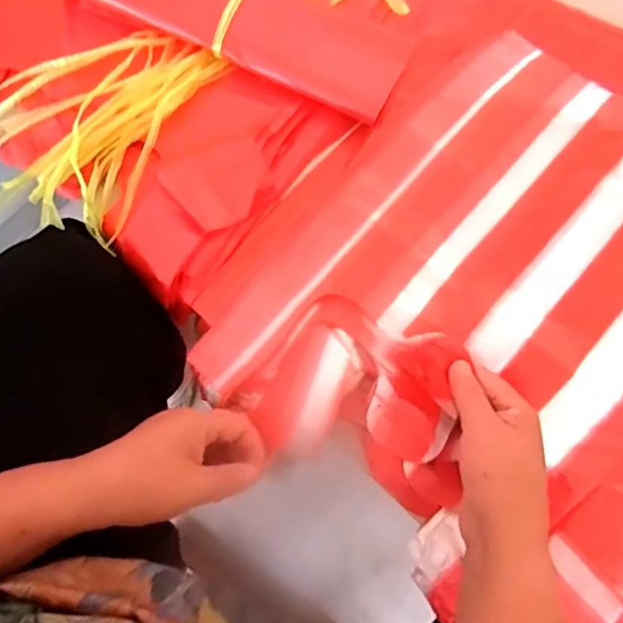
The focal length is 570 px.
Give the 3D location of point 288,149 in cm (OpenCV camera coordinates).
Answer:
(-2.3, -16.0, 54.4)

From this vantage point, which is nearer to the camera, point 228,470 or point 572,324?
point 228,470

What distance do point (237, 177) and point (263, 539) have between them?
592 millimetres

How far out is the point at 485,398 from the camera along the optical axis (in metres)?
0.417

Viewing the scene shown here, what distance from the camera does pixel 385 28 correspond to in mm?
578

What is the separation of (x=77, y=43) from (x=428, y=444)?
51.9 centimetres

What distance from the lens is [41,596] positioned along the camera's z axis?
1.091ft

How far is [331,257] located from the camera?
1.567ft

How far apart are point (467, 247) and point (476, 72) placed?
16.6 centimetres

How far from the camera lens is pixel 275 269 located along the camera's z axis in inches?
18.86

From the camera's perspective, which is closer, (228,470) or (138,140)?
(228,470)

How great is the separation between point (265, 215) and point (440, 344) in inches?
8.26

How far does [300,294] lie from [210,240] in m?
0.106

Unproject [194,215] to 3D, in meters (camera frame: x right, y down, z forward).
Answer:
(-0.108, -0.090, 0.514)

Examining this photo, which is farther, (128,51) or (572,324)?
(128,51)

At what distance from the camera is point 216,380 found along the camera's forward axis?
1.552ft

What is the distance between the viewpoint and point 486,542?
378 millimetres

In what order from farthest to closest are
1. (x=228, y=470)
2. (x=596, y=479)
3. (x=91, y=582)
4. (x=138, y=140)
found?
(x=138, y=140), (x=596, y=479), (x=228, y=470), (x=91, y=582)

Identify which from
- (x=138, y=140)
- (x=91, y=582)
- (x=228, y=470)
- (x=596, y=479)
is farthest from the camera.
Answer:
(x=138, y=140)

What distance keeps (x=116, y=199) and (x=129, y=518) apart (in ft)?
0.948

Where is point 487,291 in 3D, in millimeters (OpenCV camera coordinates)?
(151, -19, 495)

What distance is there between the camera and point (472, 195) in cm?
50.3

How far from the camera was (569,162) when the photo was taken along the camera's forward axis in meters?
0.505
